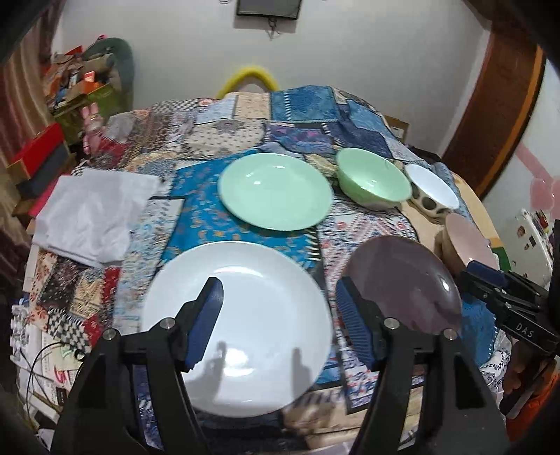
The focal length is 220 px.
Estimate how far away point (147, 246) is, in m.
0.29
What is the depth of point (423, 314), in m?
0.22
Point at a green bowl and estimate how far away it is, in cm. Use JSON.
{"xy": [368, 179], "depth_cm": 39.2}
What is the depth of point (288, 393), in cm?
15.4
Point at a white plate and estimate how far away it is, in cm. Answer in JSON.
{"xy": [269, 345], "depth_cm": 19.5}
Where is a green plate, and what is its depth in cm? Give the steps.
Pixel: (275, 191)
Edge pixels: (219, 178), (330, 205)
Apparent size = sqrt((330 - 219)**2 + (205 - 178)**2) = 114 px
True size ~ 18.3 cm
Distance = focal length * true size / apparent size = 220 * 18.3 / 114 = 35.3 cm
